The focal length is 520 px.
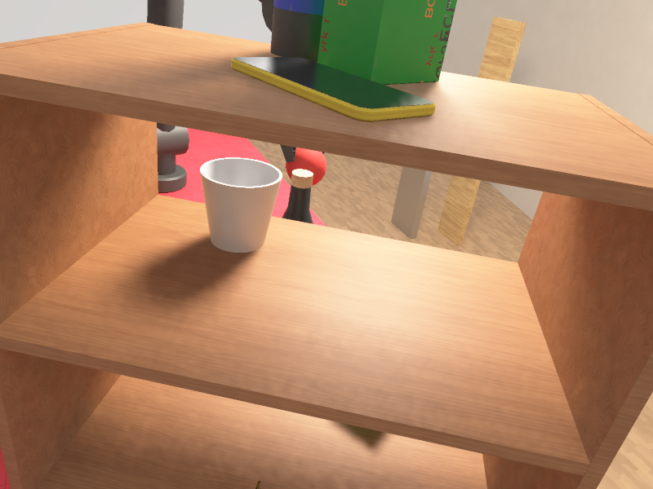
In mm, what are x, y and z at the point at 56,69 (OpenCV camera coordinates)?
(-167, -108, 319)

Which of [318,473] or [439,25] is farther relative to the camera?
[318,473]

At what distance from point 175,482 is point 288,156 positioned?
18.15 inches

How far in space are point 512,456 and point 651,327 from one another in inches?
5.12

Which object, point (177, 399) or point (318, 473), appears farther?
point (177, 399)

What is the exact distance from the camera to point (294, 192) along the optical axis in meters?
0.723

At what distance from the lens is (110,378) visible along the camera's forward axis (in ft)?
2.005

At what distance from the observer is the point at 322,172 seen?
79.2 centimetres

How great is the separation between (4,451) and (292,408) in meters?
0.276

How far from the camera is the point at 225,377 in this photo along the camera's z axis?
38.2 centimetres

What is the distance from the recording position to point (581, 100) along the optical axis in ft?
1.584

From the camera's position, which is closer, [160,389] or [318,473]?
[318,473]

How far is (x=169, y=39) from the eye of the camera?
478 millimetres

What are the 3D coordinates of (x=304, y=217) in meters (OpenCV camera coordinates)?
(-0.031, -0.039, 0.738)

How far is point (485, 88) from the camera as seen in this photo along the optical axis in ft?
1.546

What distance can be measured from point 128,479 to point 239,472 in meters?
0.110

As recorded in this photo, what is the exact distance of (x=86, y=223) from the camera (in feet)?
1.627
